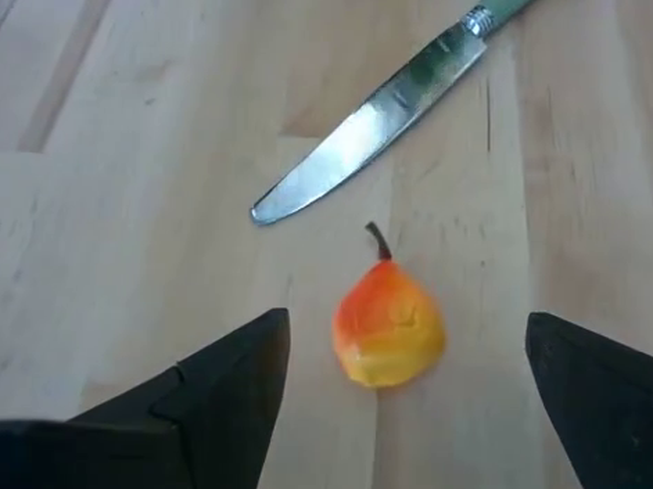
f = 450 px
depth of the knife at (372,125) 16.5 cm.
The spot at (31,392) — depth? 14.0 cm.
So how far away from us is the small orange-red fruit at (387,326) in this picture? 11.1 cm.
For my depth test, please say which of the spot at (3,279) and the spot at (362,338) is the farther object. The spot at (3,279).
